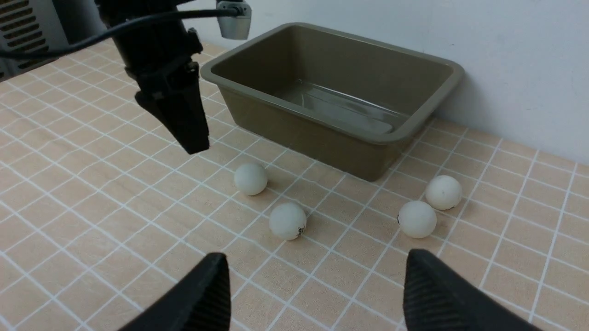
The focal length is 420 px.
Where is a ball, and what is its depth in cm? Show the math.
Position in the image: (416, 217)
Edge pixels: (397, 219), (436, 219)
Apparent size = 436 - 397 = 39 px
Real size ≈ 3.9 cm
Distance from the camera = focal length · real size / apparent size = 420 · 3.9 / 39 = 42.0 cm
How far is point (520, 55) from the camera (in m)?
0.52
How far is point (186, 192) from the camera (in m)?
0.51
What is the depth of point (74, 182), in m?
0.53
